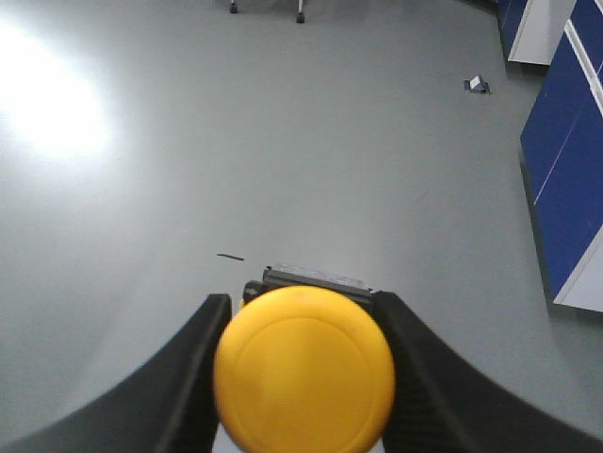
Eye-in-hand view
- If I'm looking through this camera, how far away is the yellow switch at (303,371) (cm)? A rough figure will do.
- It's 9 cm away.
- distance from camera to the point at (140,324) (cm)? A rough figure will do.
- 132 cm from the camera.
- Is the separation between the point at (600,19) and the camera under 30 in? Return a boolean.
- False
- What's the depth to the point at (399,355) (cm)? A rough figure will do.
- 9 cm, roughly.
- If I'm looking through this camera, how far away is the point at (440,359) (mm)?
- Its depth is about 86 mm.
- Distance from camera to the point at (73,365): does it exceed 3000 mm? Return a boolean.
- False
